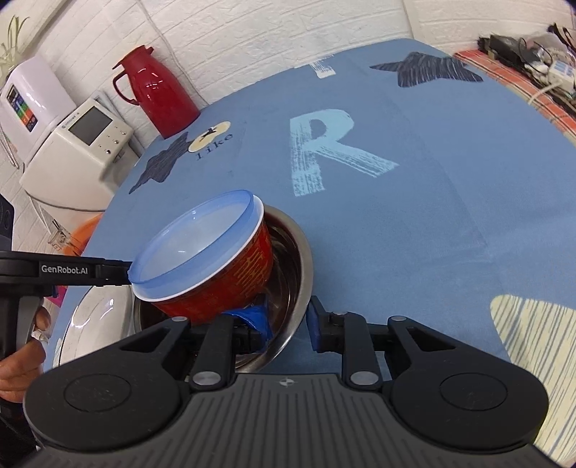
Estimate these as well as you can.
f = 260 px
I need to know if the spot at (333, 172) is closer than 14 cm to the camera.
no
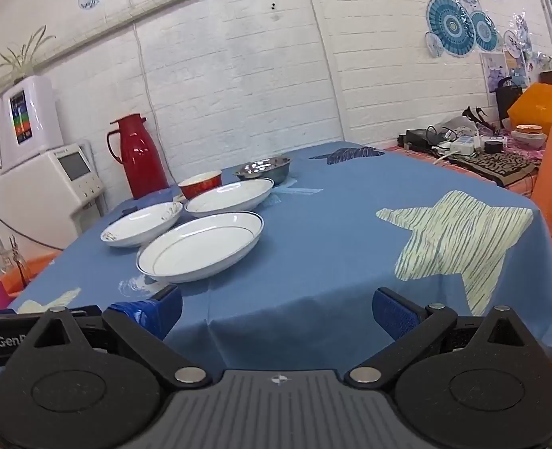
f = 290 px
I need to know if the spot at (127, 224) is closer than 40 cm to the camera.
no
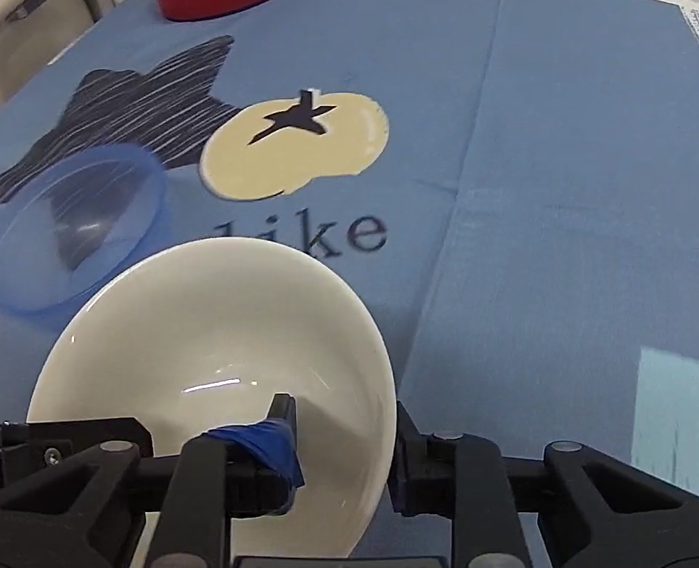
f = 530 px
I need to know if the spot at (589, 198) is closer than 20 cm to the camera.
no
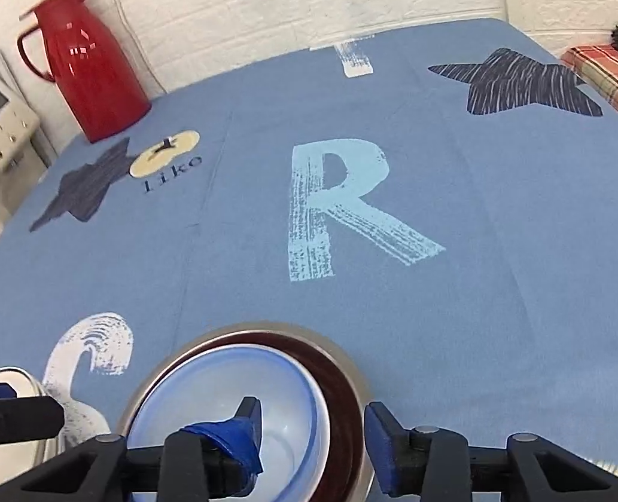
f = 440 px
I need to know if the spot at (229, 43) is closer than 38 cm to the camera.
no
